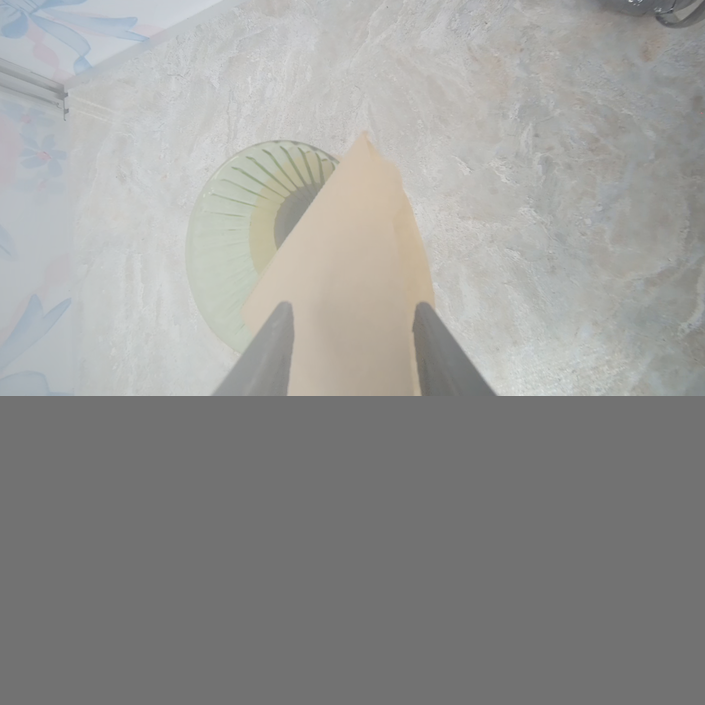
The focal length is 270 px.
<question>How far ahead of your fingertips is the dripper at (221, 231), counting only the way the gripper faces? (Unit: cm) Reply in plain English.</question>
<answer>Approximately 5.8 centimetres.</answer>
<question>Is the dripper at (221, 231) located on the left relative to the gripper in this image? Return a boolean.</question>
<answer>True</answer>
